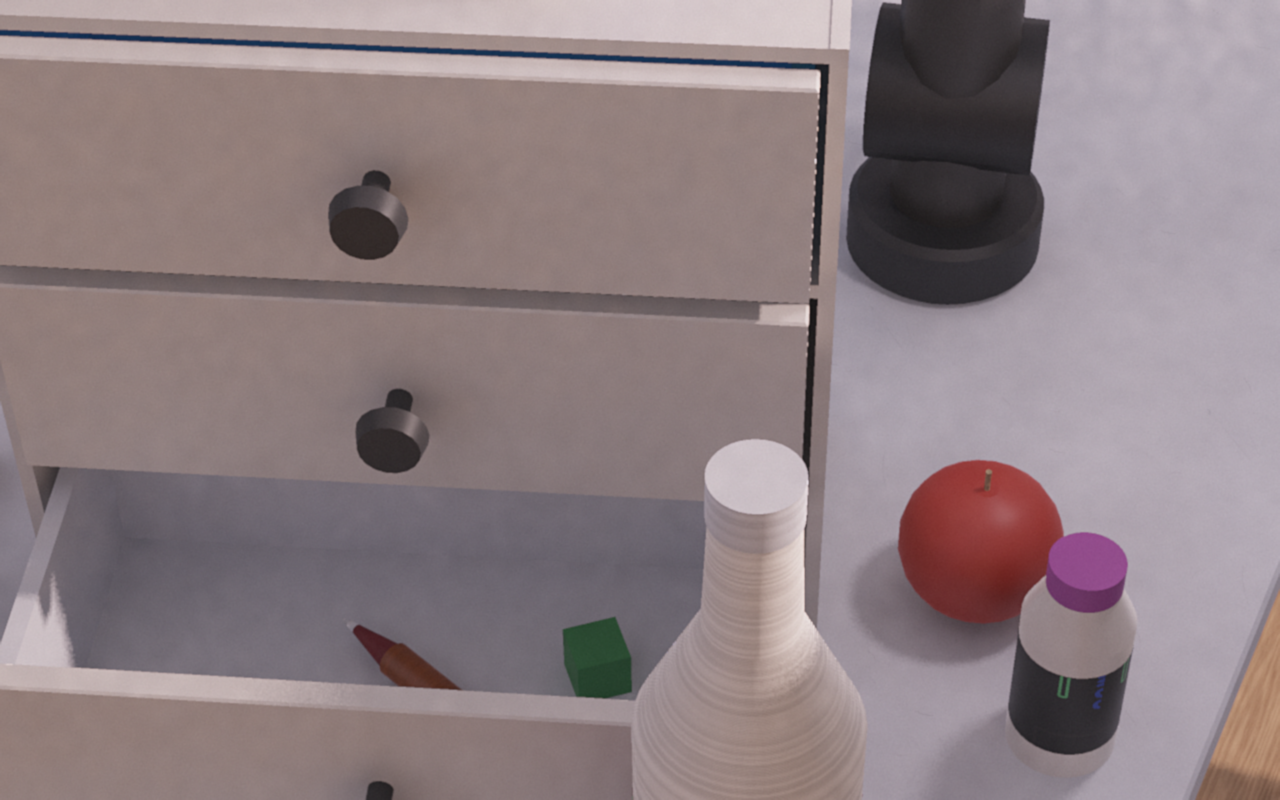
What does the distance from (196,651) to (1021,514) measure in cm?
34.9

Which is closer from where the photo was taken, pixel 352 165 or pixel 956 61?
pixel 352 165

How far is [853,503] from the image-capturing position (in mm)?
1158

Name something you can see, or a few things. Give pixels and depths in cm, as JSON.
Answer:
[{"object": "cube", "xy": [597, 659], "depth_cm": 105.4}]

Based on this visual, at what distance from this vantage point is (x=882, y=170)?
126.8 centimetres

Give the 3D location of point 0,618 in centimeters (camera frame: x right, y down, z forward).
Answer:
(-27.5, 9.4, 111.5)

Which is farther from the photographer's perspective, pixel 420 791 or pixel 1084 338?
pixel 1084 338

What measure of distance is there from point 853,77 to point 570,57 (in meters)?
0.38

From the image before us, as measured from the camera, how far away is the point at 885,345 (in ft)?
4.04

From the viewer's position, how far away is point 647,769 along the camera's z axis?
32.35 inches

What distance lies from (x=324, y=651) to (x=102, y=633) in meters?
0.10

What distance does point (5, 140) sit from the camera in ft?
2.97

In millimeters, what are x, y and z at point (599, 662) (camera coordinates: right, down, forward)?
(-16, 107, 1053)

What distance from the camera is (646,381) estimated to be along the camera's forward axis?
96.1cm

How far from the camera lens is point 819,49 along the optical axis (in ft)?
2.83

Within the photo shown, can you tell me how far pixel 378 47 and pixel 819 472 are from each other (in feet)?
0.80

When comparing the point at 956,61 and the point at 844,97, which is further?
the point at 956,61

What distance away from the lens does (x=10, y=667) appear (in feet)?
3.15
